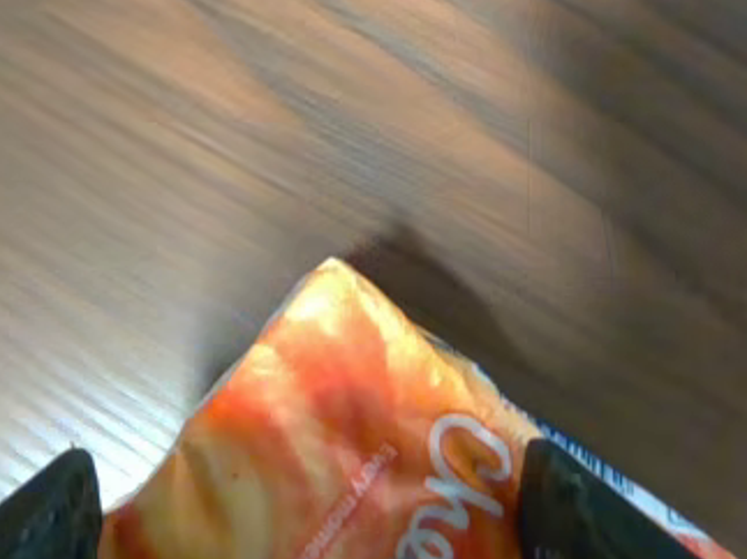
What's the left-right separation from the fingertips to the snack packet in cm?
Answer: Right by 0.2 cm
